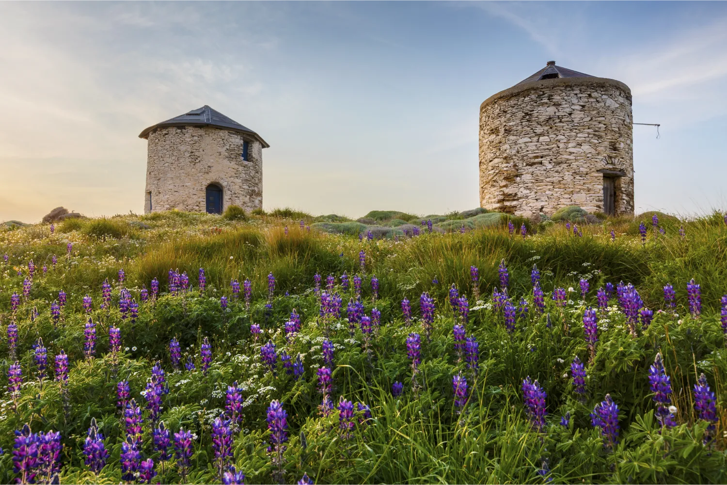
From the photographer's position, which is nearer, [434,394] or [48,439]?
[48,439]

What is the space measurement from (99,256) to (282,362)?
785 cm

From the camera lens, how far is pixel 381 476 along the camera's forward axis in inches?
77.3

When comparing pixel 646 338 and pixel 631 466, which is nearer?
pixel 631 466

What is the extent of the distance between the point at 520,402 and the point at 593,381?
0.44 meters

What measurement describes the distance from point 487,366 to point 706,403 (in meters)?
1.12

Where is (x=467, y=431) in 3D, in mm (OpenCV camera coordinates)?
(500, 908, 2047)

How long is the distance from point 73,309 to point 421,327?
160 inches

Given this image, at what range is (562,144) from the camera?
18.7m

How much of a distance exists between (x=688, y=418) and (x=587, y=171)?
743 inches

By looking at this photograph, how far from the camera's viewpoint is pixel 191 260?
693 centimetres

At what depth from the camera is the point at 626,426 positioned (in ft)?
8.11

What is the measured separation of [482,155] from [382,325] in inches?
777

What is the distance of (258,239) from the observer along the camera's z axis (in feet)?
27.6

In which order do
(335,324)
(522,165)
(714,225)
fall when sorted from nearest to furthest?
(335,324)
(714,225)
(522,165)

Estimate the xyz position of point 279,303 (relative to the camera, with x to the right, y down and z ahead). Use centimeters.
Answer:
(-93, 67, 473)

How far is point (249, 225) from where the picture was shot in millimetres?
16062

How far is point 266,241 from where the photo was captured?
7824 mm

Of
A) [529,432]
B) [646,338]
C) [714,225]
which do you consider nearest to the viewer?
[529,432]

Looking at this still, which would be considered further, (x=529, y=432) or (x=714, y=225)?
(x=714, y=225)

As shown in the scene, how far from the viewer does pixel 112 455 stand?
6.88ft

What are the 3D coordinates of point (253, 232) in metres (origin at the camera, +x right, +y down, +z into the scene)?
(-2.32, -0.22, 9.05)

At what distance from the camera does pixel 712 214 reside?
22.1 ft
